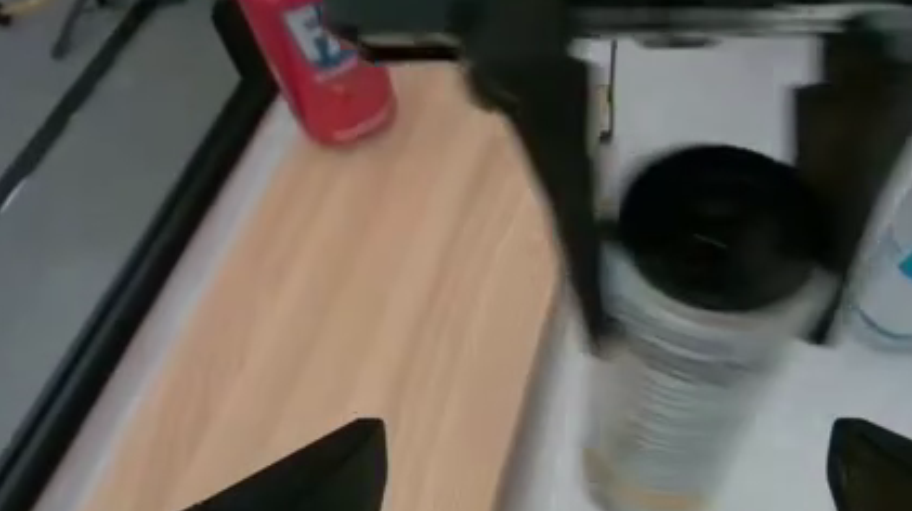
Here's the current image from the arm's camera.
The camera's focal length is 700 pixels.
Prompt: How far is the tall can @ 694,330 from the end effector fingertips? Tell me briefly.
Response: About 62 millimetres.

